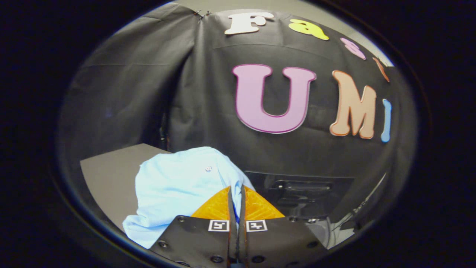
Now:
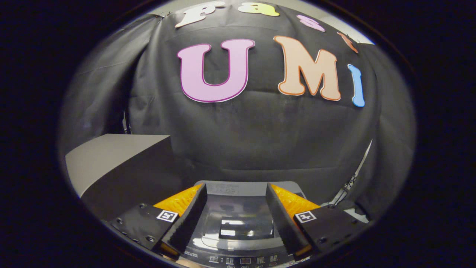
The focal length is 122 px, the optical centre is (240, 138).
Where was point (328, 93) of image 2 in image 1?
[365, 133]
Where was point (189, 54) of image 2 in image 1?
[247, 74]
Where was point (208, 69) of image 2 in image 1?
[267, 96]
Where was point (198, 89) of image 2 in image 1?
[254, 117]
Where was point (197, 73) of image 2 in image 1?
[256, 98]
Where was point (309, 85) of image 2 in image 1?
[353, 125]
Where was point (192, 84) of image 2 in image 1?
[249, 110]
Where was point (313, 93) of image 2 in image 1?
[354, 133]
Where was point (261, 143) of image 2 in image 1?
[303, 175]
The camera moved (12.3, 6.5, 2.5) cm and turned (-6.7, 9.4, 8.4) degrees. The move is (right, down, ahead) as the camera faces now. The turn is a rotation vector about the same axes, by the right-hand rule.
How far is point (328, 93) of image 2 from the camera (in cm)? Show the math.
In image 1: (365, 133)
Lens distortion: too large to triangulate
Estimated depth ≈ 37.2 cm
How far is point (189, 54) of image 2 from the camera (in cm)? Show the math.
In image 1: (247, 74)
Lens distortion: too large to triangulate
Estimated depth ≈ 34.4 cm
